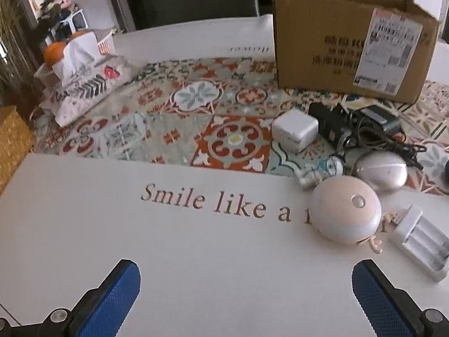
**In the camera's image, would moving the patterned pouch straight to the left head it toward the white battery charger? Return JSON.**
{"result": "no"}

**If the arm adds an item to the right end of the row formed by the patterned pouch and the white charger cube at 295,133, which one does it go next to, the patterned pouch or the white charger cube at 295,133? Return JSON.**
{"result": "the white charger cube"}

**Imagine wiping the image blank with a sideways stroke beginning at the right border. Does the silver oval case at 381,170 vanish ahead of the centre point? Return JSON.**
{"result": "yes"}

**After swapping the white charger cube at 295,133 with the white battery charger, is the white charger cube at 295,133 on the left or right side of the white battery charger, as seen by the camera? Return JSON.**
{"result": "right"}

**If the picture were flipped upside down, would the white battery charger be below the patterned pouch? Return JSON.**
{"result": "no"}

